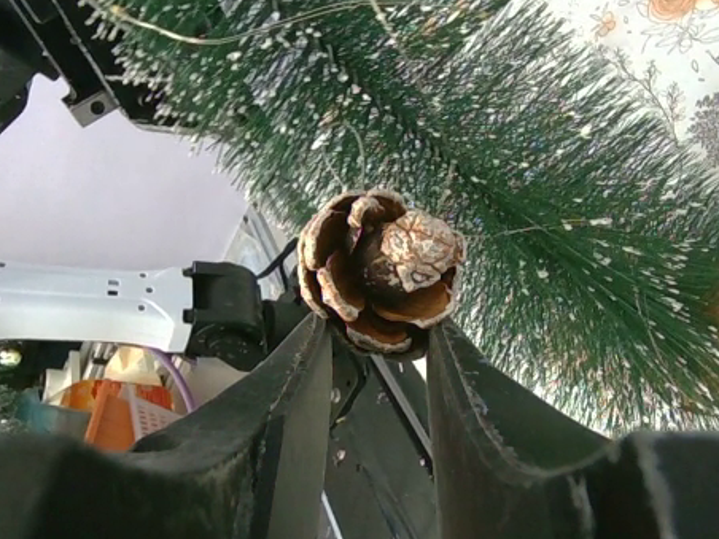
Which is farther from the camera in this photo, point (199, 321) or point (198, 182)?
point (198, 182)

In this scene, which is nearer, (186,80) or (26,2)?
(186,80)

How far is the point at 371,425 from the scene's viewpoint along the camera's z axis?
55.4cm

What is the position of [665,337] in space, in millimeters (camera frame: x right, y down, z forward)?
(113, 25, 225)

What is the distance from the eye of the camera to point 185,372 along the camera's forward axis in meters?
0.964

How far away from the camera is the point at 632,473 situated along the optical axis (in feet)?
0.108

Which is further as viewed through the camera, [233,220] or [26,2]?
[233,220]

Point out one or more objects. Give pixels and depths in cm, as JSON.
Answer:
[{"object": "green branches", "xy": [505, 127], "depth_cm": 18.6}, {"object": "brown pine cone", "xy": [379, 269], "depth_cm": 12.9}]

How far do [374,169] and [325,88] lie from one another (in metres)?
0.028

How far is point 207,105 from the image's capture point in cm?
17.3

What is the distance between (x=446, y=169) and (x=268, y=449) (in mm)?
134

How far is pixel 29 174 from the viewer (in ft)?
2.488

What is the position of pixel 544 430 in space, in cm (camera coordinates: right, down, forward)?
(2.3, 2.0, 7.7)

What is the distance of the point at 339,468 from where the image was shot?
576 mm

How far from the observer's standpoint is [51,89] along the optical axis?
71.6 cm

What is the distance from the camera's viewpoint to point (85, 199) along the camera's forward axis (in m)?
0.802

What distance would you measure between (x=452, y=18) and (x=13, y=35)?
0.252 meters

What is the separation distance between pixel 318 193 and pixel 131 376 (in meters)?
0.955
